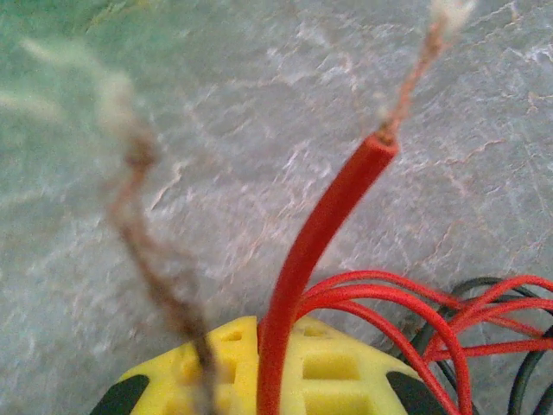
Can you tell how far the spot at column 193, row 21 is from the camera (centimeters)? It's roughly 13.3 cm from the lens.
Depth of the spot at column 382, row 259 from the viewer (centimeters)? Roughly 13.4 cm from the viewpoint.
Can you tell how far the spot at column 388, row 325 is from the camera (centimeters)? Somewhere near 11.3 cm.
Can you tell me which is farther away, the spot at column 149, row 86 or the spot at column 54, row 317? It's the spot at column 149, row 86.
